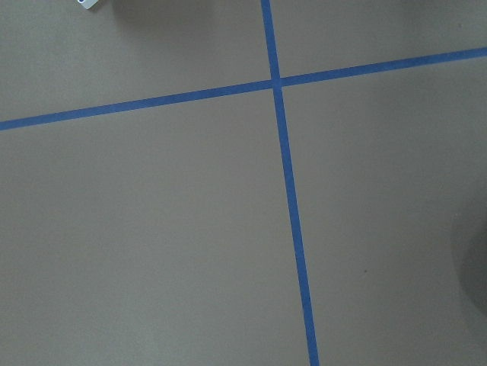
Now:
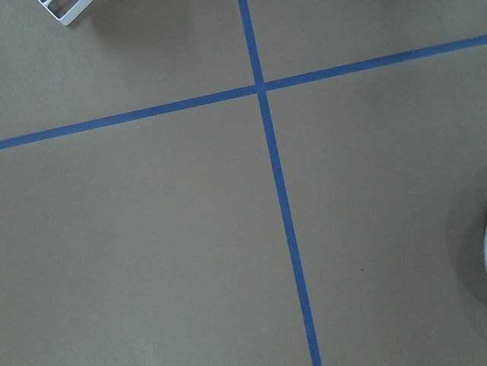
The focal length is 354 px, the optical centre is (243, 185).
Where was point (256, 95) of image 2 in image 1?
[271, 90]
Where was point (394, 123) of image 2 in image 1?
[407, 126]
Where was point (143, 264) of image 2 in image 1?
[148, 250]
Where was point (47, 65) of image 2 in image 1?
[66, 47]
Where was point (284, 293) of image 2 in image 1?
[286, 289]
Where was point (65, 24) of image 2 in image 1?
[86, 8]
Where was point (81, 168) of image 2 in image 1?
[92, 152]
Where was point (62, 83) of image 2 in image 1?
[80, 66]
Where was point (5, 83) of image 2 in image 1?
[23, 63]
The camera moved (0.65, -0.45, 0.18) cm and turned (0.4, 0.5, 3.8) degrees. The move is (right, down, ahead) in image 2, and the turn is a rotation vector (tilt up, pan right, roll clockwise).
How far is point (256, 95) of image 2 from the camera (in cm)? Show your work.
Match in image 1: (271, 90)
Lens distortion: small
With the camera's turn undone = (271, 90) rotated by (-0.4, -0.5, -3.8) degrees = (262, 91)
Parallax in x = 262 − 256 = 6 px, too small to triangulate
Depth ≈ 39.4 cm
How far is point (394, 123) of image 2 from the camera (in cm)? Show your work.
Match in image 1: (407, 126)
Lens distortion: small
With the camera's turn undone = (407, 126) rotated by (-0.4, -0.5, -3.8) degrees = (399, 118)
Parallax in x = 399 − 394 = 5 px, too small to triangulate
Depth ≈ 38.5 cm
